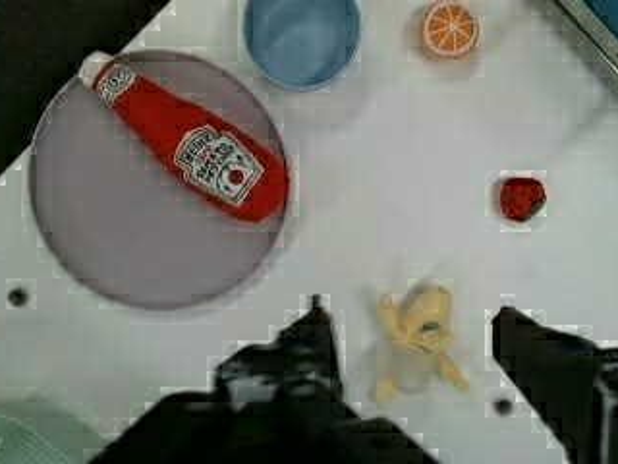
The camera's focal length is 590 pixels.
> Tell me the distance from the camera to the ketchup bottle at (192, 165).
21.3 inches
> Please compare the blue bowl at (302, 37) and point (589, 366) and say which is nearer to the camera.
point (589, 366)
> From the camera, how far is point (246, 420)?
4.3 inches
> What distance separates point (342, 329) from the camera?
23.4 inches
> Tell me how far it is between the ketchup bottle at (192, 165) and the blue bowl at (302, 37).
6.7 inches
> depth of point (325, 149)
23.6 inches
